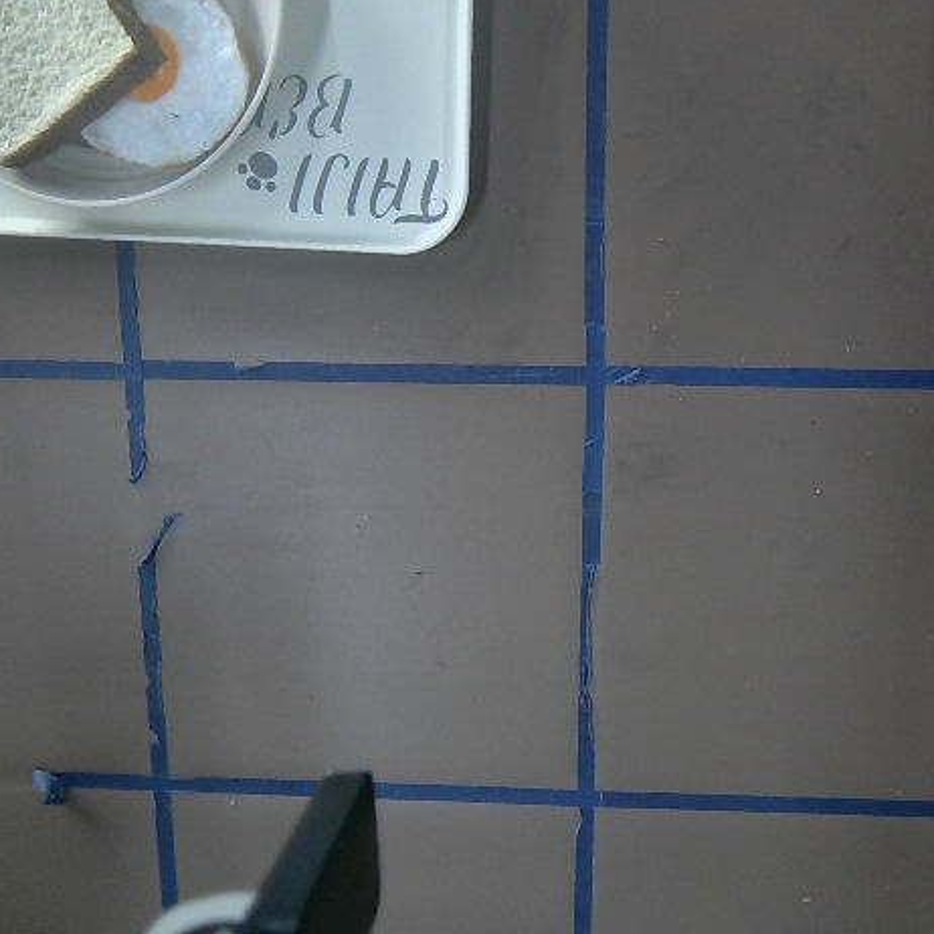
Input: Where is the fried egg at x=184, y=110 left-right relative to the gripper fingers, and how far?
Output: Left by 0.213 m.
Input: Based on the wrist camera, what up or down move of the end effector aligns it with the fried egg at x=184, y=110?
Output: Up by 0.191 m.
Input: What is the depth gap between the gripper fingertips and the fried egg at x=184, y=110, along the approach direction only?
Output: Around 0.330 m.
